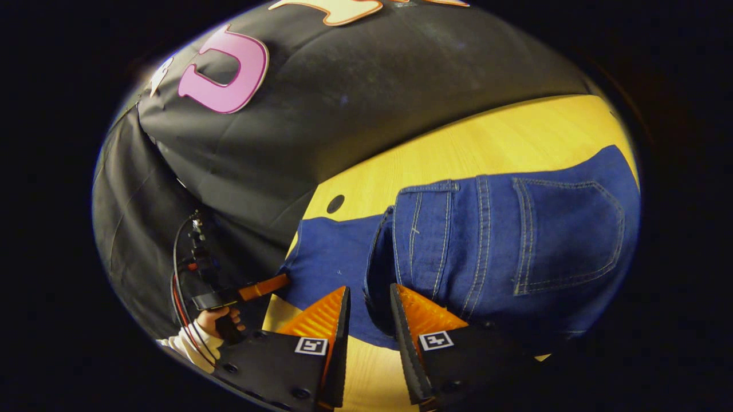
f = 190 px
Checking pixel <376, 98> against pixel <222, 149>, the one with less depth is pixel <376, 98>.
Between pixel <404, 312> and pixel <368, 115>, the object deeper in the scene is pixel <368, 115>.
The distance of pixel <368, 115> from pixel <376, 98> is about 5 cm.
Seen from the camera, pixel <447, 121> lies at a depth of 34 cm.
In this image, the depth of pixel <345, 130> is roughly 37 cm.
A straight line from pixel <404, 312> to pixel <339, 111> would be 39 cm long.
